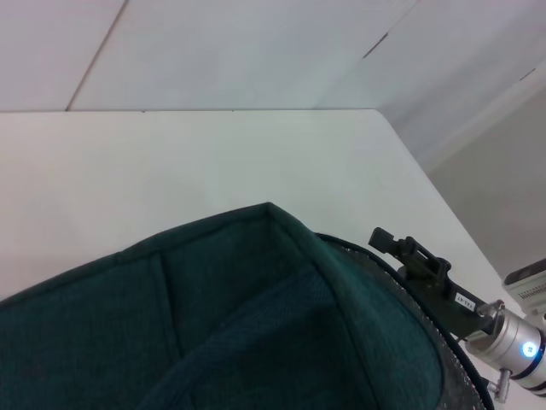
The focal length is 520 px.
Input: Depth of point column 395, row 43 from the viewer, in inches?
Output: 27.4 in
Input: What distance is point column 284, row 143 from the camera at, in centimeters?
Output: 66.8 cm
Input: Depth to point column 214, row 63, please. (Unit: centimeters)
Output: 52.3 cm
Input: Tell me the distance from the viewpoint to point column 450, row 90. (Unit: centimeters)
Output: 101.3 cm
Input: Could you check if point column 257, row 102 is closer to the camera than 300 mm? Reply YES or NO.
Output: NO
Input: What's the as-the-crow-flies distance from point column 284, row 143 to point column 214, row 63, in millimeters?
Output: 174 mm
